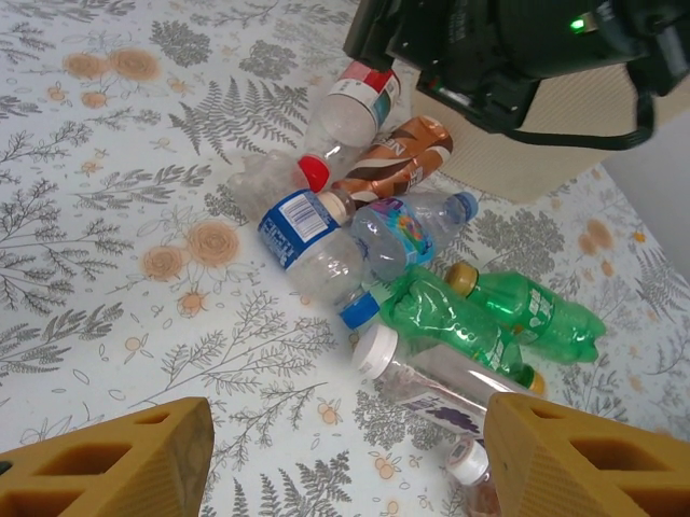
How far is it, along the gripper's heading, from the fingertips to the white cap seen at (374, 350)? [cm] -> Still 18 centimetres.
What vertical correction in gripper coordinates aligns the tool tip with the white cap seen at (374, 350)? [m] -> Move 0.12 metres down.
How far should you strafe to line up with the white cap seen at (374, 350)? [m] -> About 0.02 metres right.
